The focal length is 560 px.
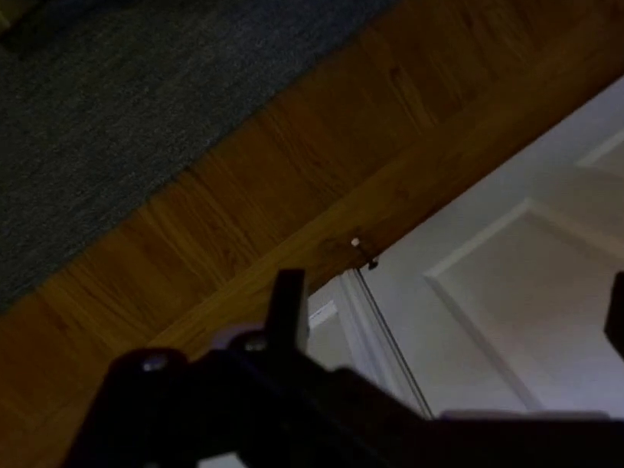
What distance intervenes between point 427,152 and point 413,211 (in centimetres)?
13.6

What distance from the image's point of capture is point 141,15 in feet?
3.560

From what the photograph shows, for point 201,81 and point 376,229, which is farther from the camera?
point 376,229

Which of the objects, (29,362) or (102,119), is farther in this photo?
(29,362)

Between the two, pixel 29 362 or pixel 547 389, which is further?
pixel 29 362

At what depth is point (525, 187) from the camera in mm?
1096

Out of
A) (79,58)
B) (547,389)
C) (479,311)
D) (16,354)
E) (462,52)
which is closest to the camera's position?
(547,389)

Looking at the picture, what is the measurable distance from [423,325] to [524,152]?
0.542 m

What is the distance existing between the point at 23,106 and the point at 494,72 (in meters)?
0.946

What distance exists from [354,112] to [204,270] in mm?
472

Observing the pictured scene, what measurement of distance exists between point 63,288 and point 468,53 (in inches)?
38.87

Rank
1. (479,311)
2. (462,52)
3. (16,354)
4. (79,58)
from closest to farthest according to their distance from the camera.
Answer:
(479,311), (79,58), (462,52), (16,354)

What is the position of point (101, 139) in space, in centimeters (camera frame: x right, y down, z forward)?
(-40.9, -18.5, 114.3)

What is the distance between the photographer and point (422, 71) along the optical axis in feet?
3.876

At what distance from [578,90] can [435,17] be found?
0.377 metres

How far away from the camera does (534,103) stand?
1231 mm

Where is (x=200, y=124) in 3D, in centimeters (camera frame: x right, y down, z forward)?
(-22.1, -22.0, 115.7)

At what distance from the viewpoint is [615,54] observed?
48.05 inches

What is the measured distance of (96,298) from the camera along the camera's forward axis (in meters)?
1.240

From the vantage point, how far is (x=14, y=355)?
49.53 inches

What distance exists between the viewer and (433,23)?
115.5cm

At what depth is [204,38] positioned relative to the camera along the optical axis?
3.639ft

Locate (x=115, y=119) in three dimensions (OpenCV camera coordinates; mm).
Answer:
(-379, -222, 1137)
